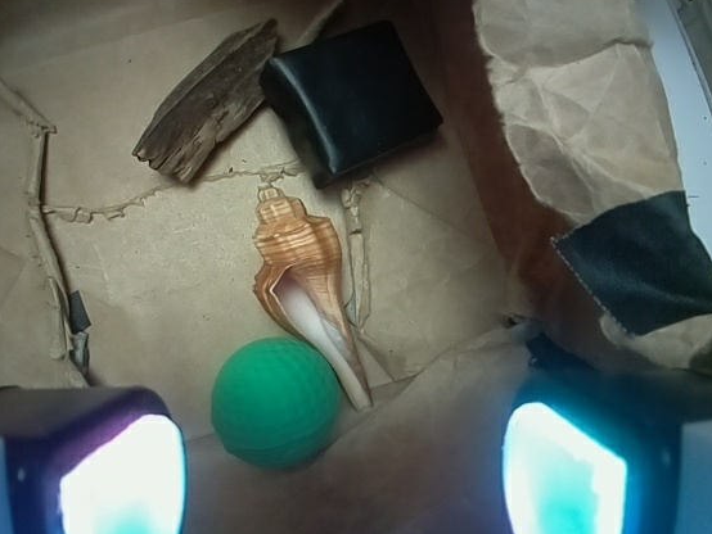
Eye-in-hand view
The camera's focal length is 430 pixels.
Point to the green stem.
can't see any green stem
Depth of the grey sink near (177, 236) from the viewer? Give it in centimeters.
grey sink not found
Where along the depth axis is the green ball near (278, 404), counting from the camera? Give it in centimeters.
12.1 centimeters
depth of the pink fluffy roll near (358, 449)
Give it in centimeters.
no pink fluffy roll in this image
At which pixel can you see the orange-tan seashell, and how far away, in centimeters?
(301, 285), 13.4 centimeters
